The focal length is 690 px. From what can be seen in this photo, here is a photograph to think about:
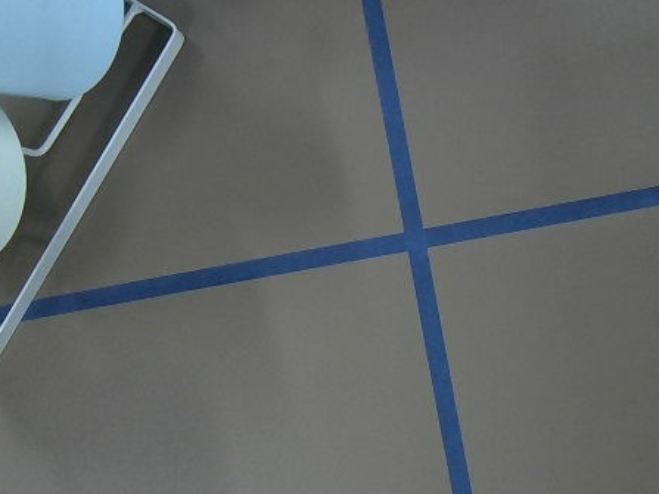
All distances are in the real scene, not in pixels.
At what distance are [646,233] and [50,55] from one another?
11.09 inches

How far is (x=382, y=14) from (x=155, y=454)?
25.6 centimetres

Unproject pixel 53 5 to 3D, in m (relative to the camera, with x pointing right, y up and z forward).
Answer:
(-0.096, 0.085, 0.247)

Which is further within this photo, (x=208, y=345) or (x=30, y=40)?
(x=208, y=345)

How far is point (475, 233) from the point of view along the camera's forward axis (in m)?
0.348

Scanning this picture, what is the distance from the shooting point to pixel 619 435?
13.32 inches

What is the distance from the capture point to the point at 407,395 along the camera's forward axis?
34.7 cm

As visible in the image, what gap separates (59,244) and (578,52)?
0.927 ft

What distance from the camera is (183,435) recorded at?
13.99 inches

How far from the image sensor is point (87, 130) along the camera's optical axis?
1.188 ft

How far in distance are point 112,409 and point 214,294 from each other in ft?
0.262

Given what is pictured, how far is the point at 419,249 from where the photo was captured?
0.349 m

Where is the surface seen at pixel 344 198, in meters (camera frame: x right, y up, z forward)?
(0.008, 0.025, 0.353)

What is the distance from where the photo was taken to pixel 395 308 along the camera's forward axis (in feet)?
1.146

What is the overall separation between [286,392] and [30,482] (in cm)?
14.3

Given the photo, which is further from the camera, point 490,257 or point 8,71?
point 490,257

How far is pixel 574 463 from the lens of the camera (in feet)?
1.114

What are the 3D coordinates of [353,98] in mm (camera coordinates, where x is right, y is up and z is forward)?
(12, 76, 355)

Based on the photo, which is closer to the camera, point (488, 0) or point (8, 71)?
point (8, 71)

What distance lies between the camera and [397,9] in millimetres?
355

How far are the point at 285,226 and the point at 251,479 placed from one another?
0.433ft
